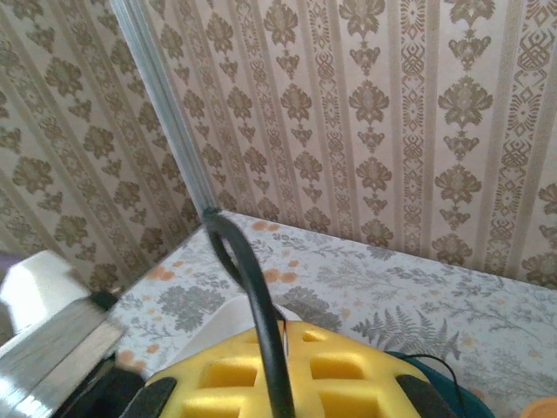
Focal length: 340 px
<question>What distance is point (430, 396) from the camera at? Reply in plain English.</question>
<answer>Measured from the camera, point (430, 396) is 5.7 cm away.</answer>
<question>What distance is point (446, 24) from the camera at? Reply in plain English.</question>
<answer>Measured from the camera, point (446, 24) is 43.1 cm away.</answer>
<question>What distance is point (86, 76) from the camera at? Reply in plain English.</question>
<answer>Measured from the camera, point (86, 76) is 67.7 cm away.</answer>
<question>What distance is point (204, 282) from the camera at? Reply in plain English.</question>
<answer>Measured from the camera, point (204, 282) is 71.5 cm away.</answer>
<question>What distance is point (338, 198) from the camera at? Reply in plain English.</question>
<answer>Measured from the camera, point (338, 198) is 70.3 cm away.</answer>
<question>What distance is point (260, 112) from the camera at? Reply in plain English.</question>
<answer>Measured from the camera, point (260, 112) is 69.3 cm away.</answer>
